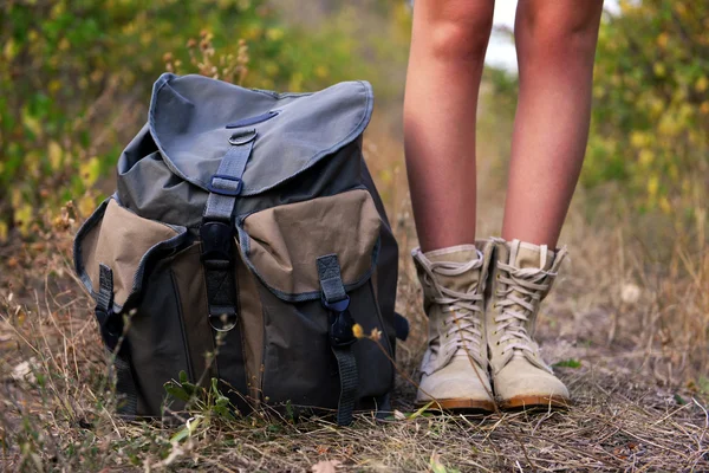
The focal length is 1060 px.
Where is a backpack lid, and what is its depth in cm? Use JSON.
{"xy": [273, 118], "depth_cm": 139.8}
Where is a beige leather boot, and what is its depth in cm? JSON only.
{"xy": [519, 323], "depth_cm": 148.1}
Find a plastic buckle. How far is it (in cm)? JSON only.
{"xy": [340, 323], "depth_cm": 129.0}
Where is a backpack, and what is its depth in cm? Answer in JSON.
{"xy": [247, 253], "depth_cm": 125.7}
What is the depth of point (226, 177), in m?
1.287
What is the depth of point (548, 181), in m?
1.479
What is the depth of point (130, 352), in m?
1.317
